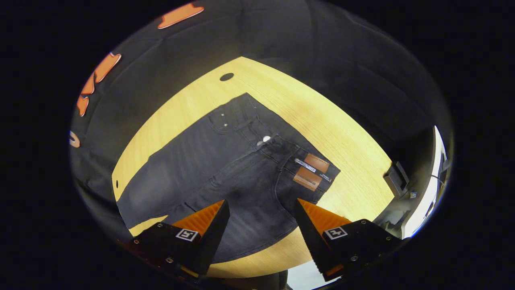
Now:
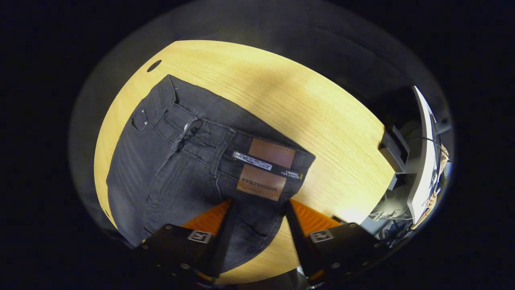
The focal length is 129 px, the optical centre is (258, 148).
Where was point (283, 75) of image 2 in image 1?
[329, 117]
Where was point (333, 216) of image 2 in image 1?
[344, 216]
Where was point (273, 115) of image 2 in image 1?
[319, 143]
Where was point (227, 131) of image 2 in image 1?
[294, 146]
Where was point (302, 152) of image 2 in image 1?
[333, 165]
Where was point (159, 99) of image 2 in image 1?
[241, 111]
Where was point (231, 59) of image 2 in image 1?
[297, 96]
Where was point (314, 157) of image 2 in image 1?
[339, 170]
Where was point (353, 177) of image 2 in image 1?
[361, 192]
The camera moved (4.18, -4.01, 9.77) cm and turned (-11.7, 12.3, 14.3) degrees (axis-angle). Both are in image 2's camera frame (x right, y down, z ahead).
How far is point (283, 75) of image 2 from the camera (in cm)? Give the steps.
Same point in image 1: (329, 117)
Lens distortion: too large to triangulate
Depth by eye: about 17.3 cm
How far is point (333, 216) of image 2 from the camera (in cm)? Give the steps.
Same point in image 1: (344, 216)
Lens distortion: too large to triangulate
Depth by eye: about 14.3 cm
